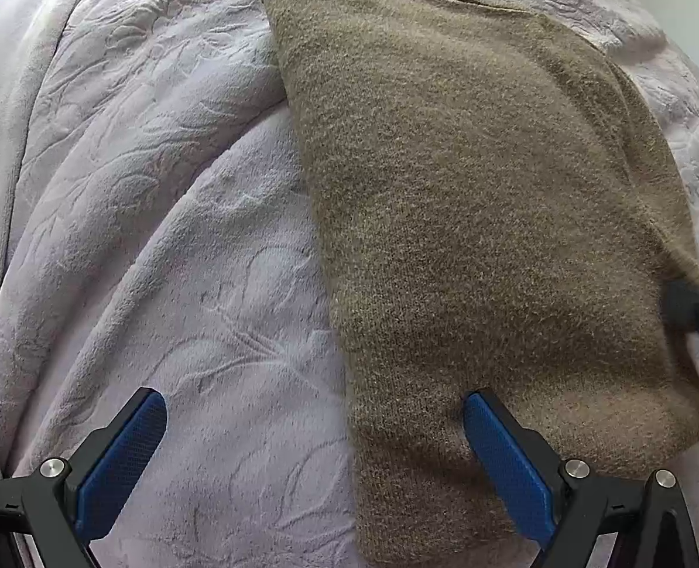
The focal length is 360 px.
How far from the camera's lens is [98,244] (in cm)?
14.1

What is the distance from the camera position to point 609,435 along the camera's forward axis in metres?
0.12

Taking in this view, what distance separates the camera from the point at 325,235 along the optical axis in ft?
0.48

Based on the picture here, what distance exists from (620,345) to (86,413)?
0.24m

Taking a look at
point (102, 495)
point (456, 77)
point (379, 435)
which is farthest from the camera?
point (456, 77)

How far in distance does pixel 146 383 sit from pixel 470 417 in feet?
0.42

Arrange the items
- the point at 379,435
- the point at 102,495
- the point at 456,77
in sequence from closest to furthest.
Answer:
the point at 102,495 < the point at 379,435 < the point at 456,77

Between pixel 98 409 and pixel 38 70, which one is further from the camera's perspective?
pixel 38 70

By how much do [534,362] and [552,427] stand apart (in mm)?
29

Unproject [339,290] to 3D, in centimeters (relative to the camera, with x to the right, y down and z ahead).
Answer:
(-0.4, 0.3, 14.0)

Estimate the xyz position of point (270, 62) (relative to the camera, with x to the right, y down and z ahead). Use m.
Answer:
(-0.041, -0.122, 0.169)

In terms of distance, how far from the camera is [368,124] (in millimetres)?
139

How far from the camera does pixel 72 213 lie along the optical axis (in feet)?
0.46

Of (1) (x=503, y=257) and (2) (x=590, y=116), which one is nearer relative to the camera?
(1) (x=503, y=257)

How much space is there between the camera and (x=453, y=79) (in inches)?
5.78

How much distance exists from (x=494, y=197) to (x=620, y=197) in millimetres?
87

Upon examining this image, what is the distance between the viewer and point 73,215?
14.1cm

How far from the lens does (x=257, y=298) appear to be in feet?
0.48

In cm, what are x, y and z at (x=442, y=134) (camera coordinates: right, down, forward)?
(4.0, -6.2, 13.9)

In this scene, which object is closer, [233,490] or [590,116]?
[233,490]

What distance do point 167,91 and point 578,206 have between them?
0.724 ft

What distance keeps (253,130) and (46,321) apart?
0.14m

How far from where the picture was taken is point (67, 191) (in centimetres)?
14.4
